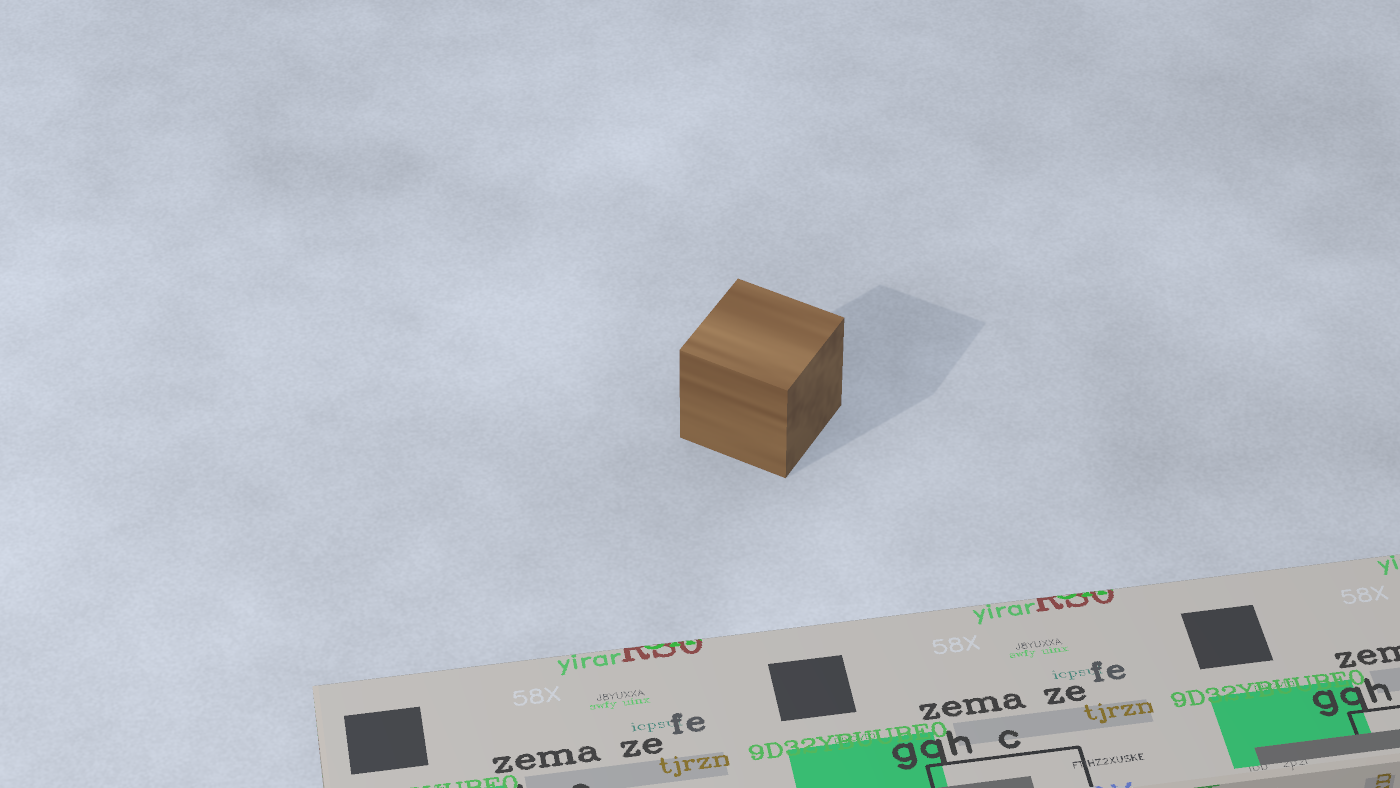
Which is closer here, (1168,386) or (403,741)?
(403,741)

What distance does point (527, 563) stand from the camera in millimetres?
669

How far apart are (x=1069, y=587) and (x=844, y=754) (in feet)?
0.503

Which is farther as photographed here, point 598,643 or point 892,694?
point 598,643

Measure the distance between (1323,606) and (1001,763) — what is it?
0.056m

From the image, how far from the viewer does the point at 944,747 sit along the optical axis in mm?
520

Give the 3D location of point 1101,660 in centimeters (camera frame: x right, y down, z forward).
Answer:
(5.7, 3.8, 53.1)

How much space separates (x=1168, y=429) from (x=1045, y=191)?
70 mm

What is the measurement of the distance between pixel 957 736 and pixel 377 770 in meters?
0.080

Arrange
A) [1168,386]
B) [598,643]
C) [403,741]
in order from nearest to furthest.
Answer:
1. [403,741]
2. [598,643]
3. [1168,386]

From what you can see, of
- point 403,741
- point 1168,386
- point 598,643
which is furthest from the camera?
point 1168,386

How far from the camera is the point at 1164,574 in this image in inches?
26.24

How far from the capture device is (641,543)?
672 millimetres

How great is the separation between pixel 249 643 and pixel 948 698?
0.563 feet

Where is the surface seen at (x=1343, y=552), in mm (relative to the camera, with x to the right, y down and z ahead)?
(115, 28, 670)

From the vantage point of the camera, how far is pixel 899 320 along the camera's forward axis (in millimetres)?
715

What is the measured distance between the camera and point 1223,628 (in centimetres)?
53.6

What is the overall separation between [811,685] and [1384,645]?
0.082m

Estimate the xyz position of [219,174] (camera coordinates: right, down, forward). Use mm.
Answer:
(-96, -44, 746)

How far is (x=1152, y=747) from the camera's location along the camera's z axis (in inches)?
20.45

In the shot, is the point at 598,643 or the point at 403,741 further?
the point at 598,643

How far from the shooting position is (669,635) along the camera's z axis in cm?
65.6

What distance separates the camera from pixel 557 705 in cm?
52.5
